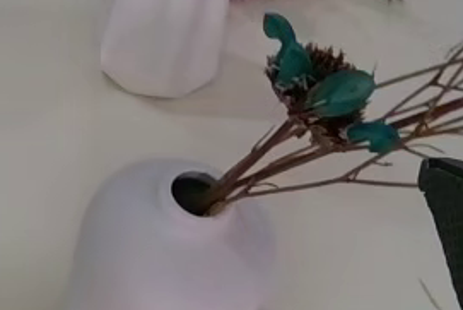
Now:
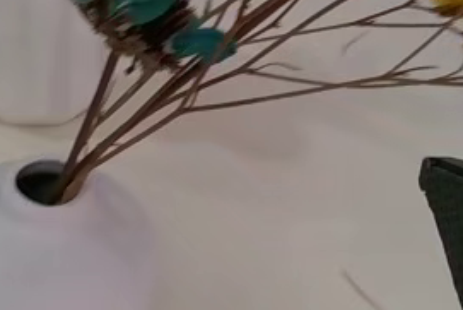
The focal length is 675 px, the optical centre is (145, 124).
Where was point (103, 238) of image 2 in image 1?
[235, 250]
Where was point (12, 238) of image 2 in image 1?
[159, 238]
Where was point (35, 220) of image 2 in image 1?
[180, 223]
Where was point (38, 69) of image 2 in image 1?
[165, 49]
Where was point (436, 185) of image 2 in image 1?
on the gripper
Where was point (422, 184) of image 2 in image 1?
on the gripper
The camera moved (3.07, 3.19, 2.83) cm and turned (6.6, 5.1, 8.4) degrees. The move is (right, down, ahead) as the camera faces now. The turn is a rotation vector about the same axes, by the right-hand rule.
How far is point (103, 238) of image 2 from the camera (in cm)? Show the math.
In image 1: (235, 250)
Lens distortion: small
Corrected for the turn = (235, 250) rotated by (-6.6, -5.1, -8.4) degrees = (200, 320)
Shift in x = 200 - 103 = 97 px
Pixels from centre = 200 - 145 = 55 px
Depth = (focal length * move right - pixels from centre * move ahead) / shift = (675 * 3.07 - 55 * 2.83) / 97 = (2072.25 - 155.65) / 97 = 1916.6 / 97 = 19.8 cm
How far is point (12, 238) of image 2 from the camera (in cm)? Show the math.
In image 1: (159, 238)
Lens distortion: small
Corrected for the turn = (159, 238) rotated by (-6.6, -5.1, -8.4) degrees = (121, 321)
Shift in x = 121 - 12 = 109 px
Pixels from centre = 121 - 145 = -24 px
Depth = (focal length * move right - pixels from centre * move ahead) / shift = (675 * 3.07 - (-24) * 2.83) / 109 = (2072.25 - (-67.92)) / 109 = 2140.17 / 109 = 19.6 cm
